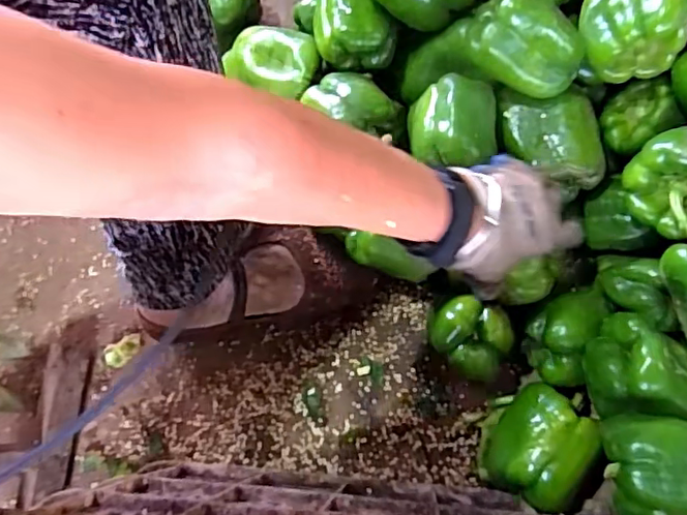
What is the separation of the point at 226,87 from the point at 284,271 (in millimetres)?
341

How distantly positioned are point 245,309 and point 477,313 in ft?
0.710

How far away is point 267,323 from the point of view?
63.6cm

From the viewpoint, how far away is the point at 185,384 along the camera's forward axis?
2.119 ft

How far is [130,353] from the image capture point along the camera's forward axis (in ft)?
2.136

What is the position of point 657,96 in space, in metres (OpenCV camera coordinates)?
(0.279, -0.143, 0.531)

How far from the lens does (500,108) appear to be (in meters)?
0.546

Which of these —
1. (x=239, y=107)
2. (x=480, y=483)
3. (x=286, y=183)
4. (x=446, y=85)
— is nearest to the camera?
(x=239, y=107)

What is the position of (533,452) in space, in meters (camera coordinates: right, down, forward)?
(0.161, 0.165, 0.521)

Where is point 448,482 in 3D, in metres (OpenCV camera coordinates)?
(0.101, 0.214, 0.593)

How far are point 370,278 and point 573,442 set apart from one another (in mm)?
230

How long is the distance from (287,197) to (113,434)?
440 mm

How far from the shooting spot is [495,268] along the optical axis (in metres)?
0.454

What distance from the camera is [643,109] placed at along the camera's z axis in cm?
54.5

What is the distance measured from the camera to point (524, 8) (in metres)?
0.481

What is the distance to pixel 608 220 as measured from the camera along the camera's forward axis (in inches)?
21.62

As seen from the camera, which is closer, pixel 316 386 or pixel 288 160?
pixel 288 160

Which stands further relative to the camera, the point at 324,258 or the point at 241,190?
the point at 324,258

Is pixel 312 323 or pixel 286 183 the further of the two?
pixel 312 323

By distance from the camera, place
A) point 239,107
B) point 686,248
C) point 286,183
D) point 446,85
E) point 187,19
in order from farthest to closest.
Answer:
point 446,85, point 686,248, point 187,19, point 286,183, point 239,107

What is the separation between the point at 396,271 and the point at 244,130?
0.316 metres

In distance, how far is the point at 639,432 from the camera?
0.455 meters

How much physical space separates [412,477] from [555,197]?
0.983 feet
